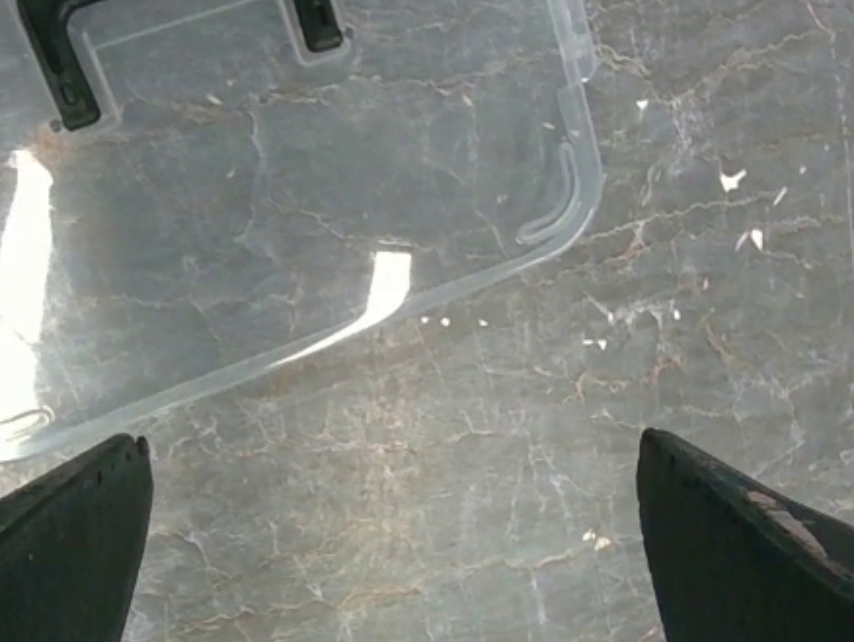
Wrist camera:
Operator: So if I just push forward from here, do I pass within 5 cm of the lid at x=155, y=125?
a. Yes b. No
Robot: b
